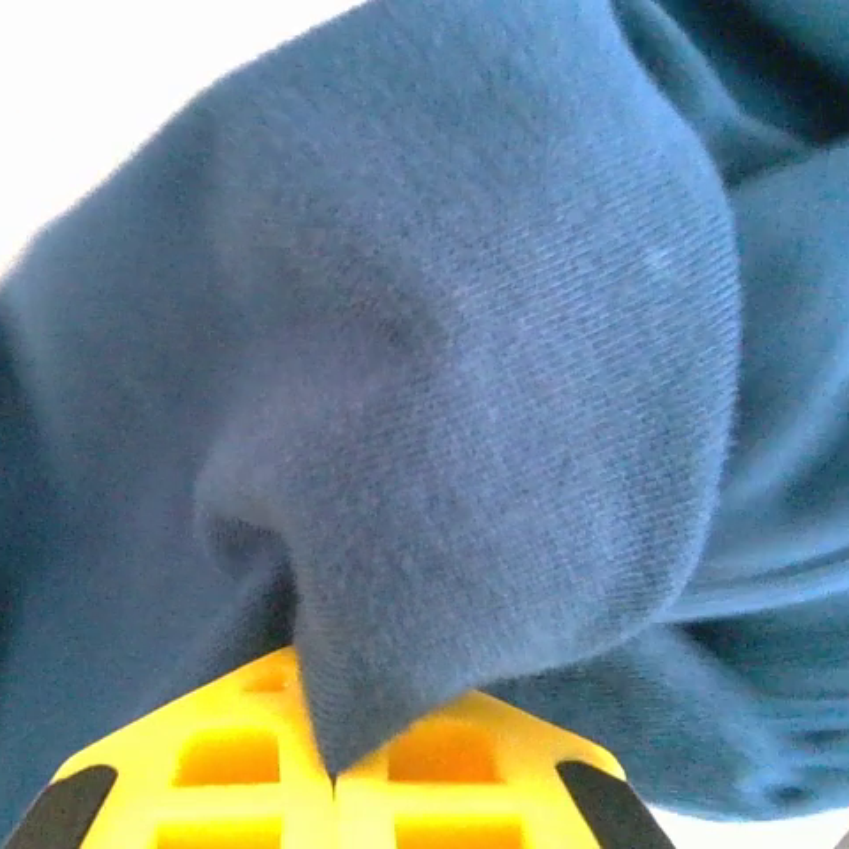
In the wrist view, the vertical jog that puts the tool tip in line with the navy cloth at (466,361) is 50 mm up.
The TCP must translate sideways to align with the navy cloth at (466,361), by 12 mm right.
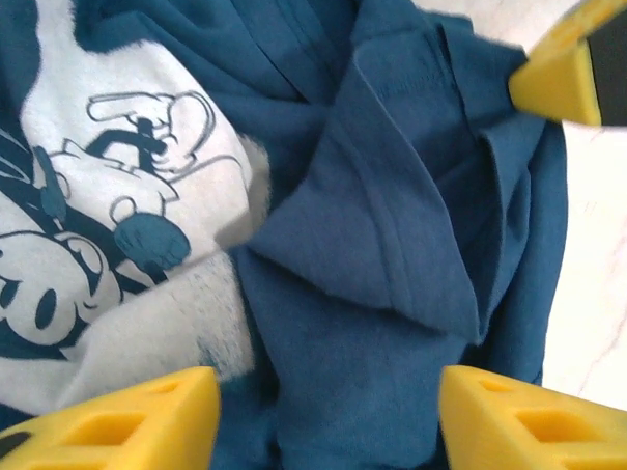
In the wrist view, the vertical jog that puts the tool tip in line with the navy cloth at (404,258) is 9 mm up.
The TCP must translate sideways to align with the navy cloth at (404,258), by 24 mm right.
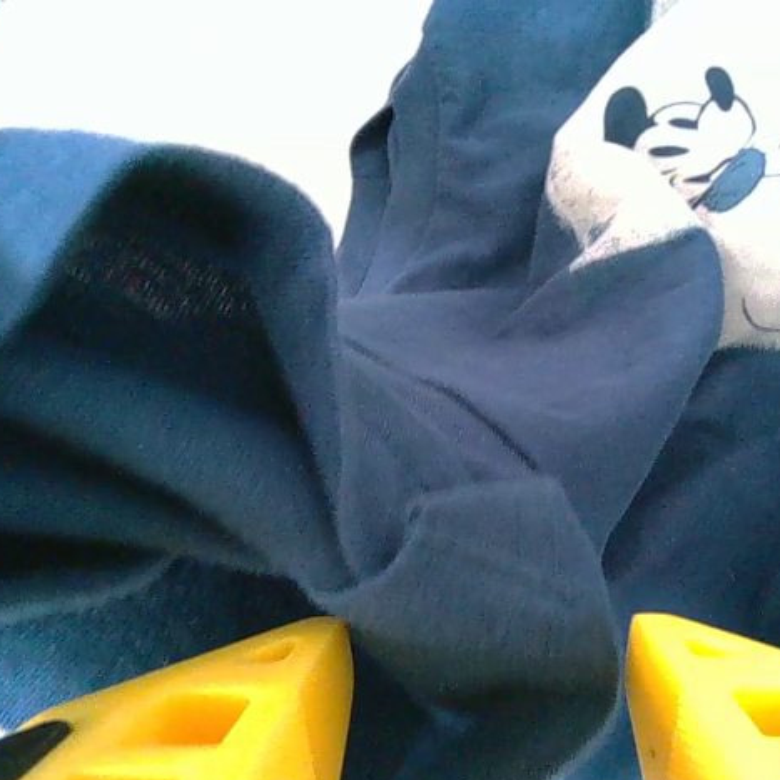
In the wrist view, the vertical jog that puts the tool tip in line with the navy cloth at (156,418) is 40 mm up.
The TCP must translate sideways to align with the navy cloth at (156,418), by 36 mm left.
